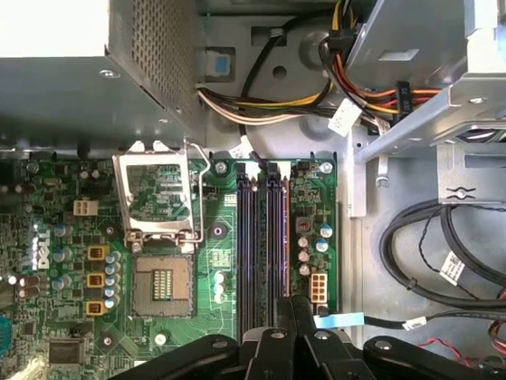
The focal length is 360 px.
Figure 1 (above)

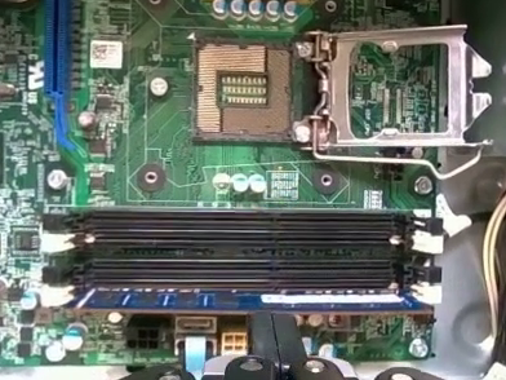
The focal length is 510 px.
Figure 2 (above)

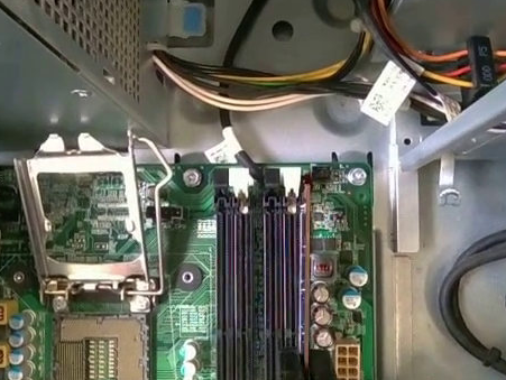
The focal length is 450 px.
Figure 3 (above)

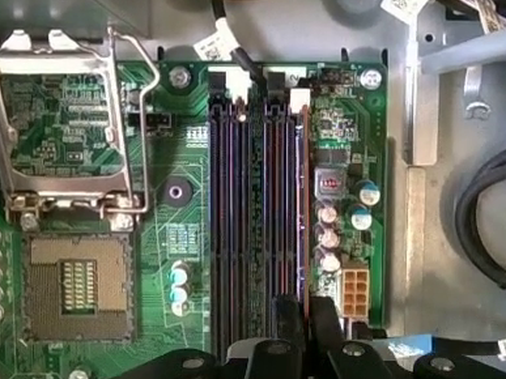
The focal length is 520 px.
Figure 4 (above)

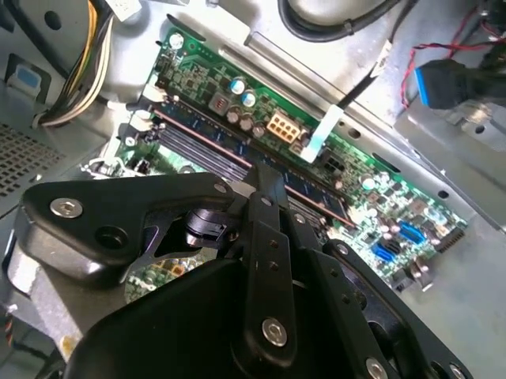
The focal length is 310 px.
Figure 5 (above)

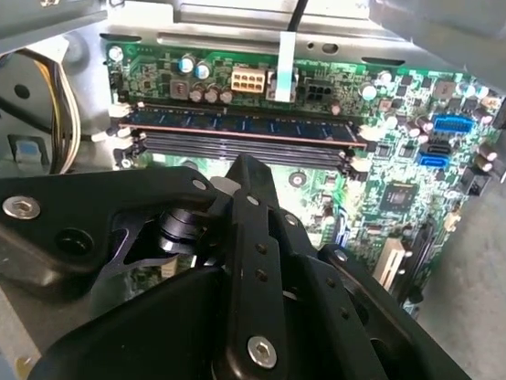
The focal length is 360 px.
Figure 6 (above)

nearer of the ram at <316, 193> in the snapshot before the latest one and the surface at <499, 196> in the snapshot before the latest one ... The surface at <499, 196> in the snapshot before the latest one.
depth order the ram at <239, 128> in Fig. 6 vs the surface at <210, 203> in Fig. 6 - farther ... The ram at <239, 128> in Fig. 6.
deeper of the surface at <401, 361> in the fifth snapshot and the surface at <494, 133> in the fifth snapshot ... The surface at <494, 133> in the fifth snapshot.
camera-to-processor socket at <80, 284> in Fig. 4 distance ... 0.203 m.
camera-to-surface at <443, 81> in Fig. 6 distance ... 0.209 m.
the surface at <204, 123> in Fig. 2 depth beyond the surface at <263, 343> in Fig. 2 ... 0.076 m.
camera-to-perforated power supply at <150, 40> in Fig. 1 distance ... 0.148 m.
